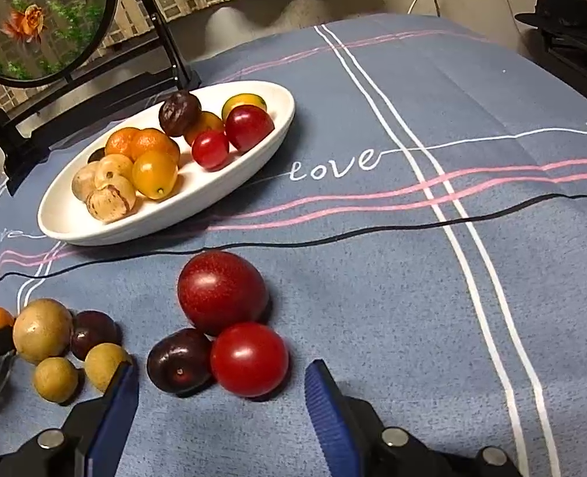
Compute the depth of the round fish-picture stand seen at 36,2 in camera coordinates. Estimated at 34.8 cm.
For this image, determine the depth of the dark plum seen at 179,361. Roughly 14.1 cm from the viewpoint.
Next: depth of the red tomato seen at 249,359 minus depth of the point at 9,470. About 8.1 cm further away.
Please tell me the depth of the point at 441,267 as seen from the camera. Depth: 16.5 cm.
What is the depth value of the big red fruit seen at 222,291? The camera is 14.8 cm from the big red fruit seen at 222,291.
If I drew a straight line from the red tomato seen at 249,359 to the big red fruit seen at 222,291, how long would it be? Estimated: 3.3 cm.
Work out how far the point at 71,184 is from the camera's viewpoint. It's 32.5 cm away.
Range to the point at 248,441? Estimated at 12.6 cm.
